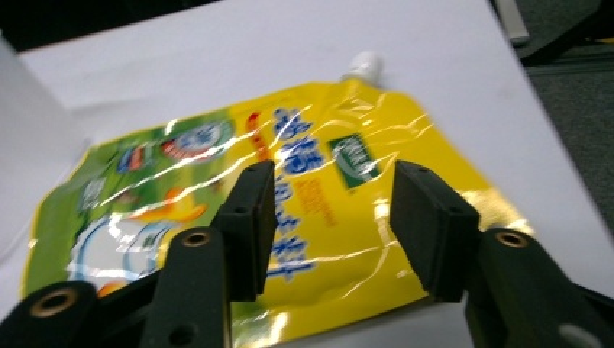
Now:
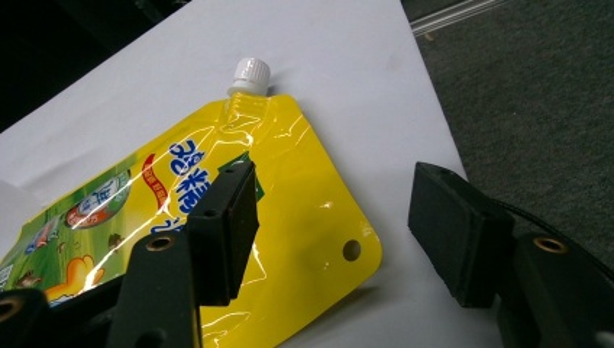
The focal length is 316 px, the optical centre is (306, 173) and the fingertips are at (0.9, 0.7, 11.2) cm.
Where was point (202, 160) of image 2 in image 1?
[309, 130]
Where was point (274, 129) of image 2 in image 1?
[390, 120]
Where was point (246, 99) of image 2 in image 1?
[361, 87]
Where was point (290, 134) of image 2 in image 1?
[409, 127]
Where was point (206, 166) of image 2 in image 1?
[315, 136]
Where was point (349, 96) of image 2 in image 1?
[460, 109]
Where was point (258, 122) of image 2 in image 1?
[372, 110]
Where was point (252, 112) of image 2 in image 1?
[367, 100]
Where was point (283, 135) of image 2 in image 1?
[400, 127]
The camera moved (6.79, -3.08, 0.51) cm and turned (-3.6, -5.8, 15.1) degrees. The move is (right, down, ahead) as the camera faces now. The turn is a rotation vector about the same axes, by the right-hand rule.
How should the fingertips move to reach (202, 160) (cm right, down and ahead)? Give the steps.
Match in image 1: (309, 130)
Lens distortion: small
With the camera's turn undone = (309, 130) rotated by (3.6, 5.8, -15.1) degrees = (327, 106)
Shift in x = 327 - 202 = 125 px
Pixels from centre = 327 - 306 = 21 px
Depth = (focal length × move right - pixels from centre × move ahead) / shift = (316 × 6.79 - 21 × 0.51) / 125 = (2145.64 - 10.71) / 125 = 2134.93 / 125 = 17.1 cm
Right of the camera = (x - centre x) × depth / focal length = (202 - 306) × 17.1 / 316 = -5.6 cm
Down from the camera = (y - centre y) × depth / focal length = (160 - 173) × 17.1 / 316 = -0.7 cm
From the fingertips = (right, down, depth) - fingertips = (-5.6, -0.7, 17.1) - (0.9, 0.7, 11.2) = (-6.5, -1.4, 5.9) cm
Is that point where the fingertips would close? no
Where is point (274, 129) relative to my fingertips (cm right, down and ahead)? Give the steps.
Match in image 1: (390, 120)
Lens distortion: small
With the camera's turn undone = (390, 120) rotated by (3.6, 5.8, -15.1) degrees = (406, 72)
Shift in x = 406 - 274 = 132 px
Pixels from centre = 406 - 306 = 100 px
Depth = (focal length × move right - pixels from centre × move ahead) / shift = (316 × 6.79 - 100 × 0.51) / 132 = (2145.64 - 51) / 132 = 2094.64 / 132 = 15.9 cm
Right of the camera = (x - centre x) × depth / focal length = (274 - 306) × 15.9 / 316 = -1.6 cm
Down from the camera = (y - centre y) × depth / focal length = (129 - 173) × 15.9 / 316 = -2.2 cm
From the fingertips = (right, down, depth) - fingertips = (-1.6, -2.2, 15.9) - (0.9, 0.7, 11.2) = (-2.5, -2.9, 4.7) cm
Is that point where the fingertips would close? no
